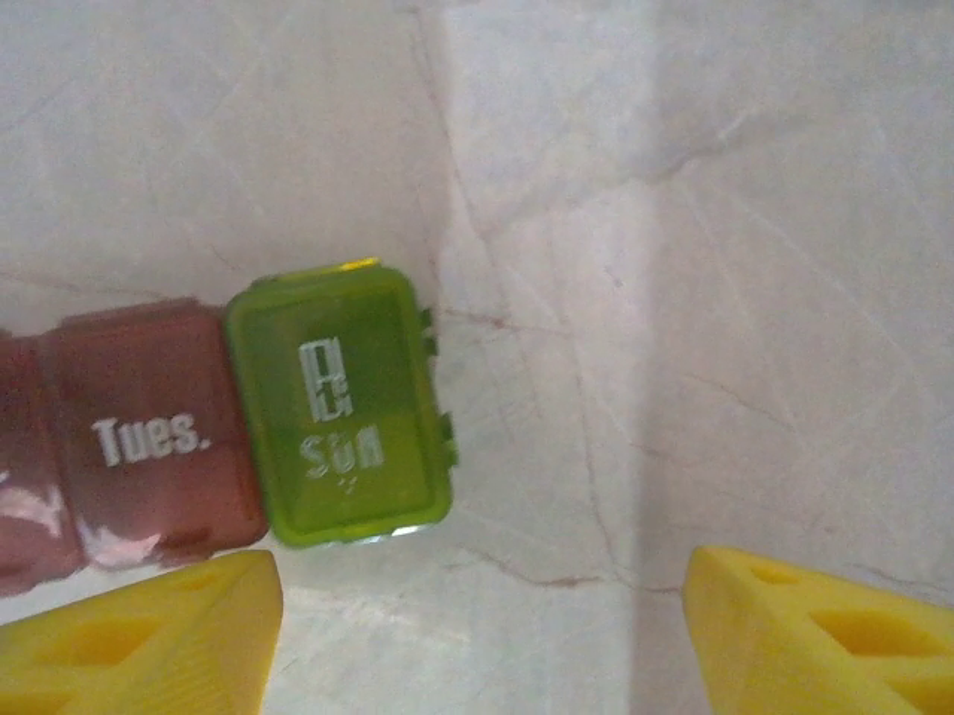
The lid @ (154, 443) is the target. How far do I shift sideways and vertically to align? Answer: Left: 50 mm / up: 22 mm
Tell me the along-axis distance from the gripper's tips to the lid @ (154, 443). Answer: Roughly 6 mm
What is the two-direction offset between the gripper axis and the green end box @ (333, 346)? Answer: Left: 22 mm / up: 36 mm
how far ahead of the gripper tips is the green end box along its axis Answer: Roughly 11 mm
